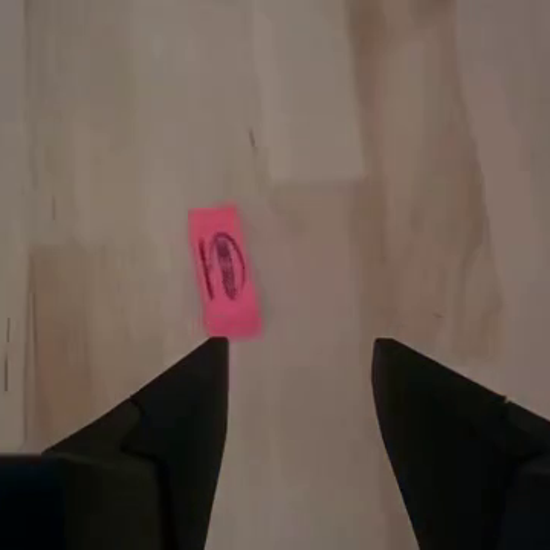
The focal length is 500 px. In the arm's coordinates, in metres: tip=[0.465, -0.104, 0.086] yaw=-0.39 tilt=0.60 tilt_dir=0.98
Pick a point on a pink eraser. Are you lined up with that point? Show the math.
Pink eraser: at (232, 315)
Spot straight below the gripper: (262, 380)
Offset right in the picture ≈ -0.012 m
Offset up in the picture ≈ 0.024 m
Picture right, in the arm's axes = (cos(yaw), sin(yaw)) = (cos(-0.39), sin(-0.39)) = (0.925, -0.380)
Picture up, in the arm's axes = (-sin(yaw), cos(yaw)) = (0.380, 0.925)
Move = offset right · picture right + offset up · picture up = -0.012 · (0.925, -0.380) + 0.024 · (0.380, 0.925) = (-0.002, 0.027) m
Goal = tip + move = (0.465, -0.104) + (-0.002, 0.027) = (0.463, -0.077) m
Length of the move = √((-0.002)² + 0.027²) = 0.027 m
Lined up (within 0.02 m)? 0.027 ≥ 0.02, so no
